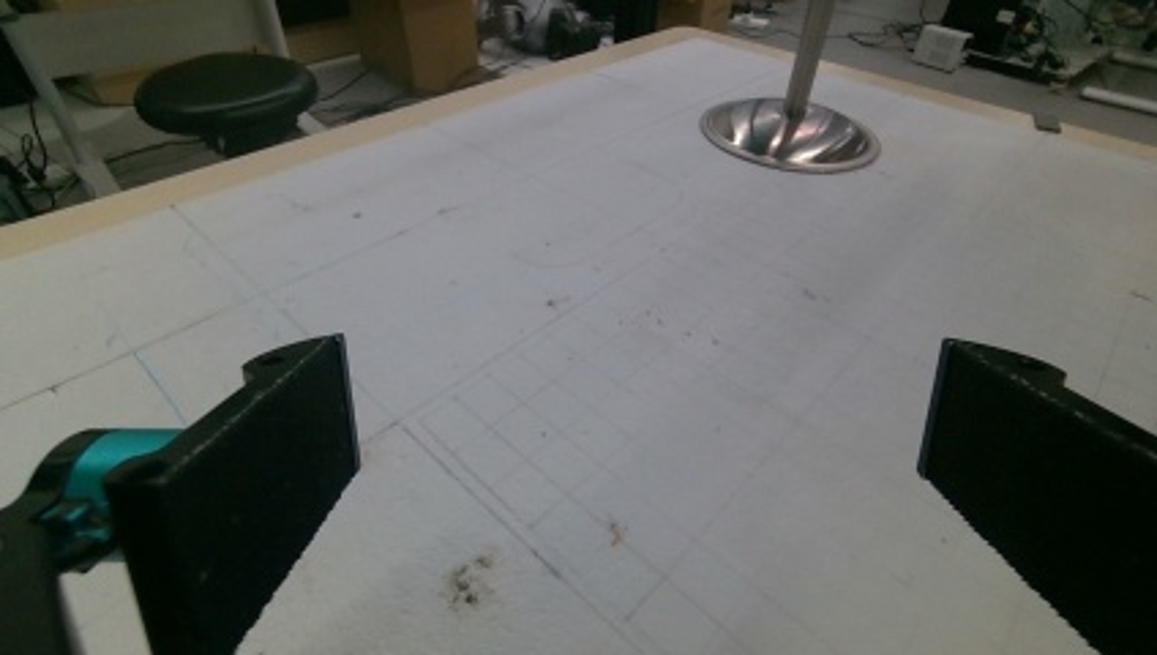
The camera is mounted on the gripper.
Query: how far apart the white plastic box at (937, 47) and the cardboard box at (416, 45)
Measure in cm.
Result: 233.4 cm
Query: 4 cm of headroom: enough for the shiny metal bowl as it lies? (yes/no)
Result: yes
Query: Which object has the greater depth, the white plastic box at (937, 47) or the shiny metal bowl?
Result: the white plastic box
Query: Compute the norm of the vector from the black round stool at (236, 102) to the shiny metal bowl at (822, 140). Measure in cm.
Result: 100.2 cm
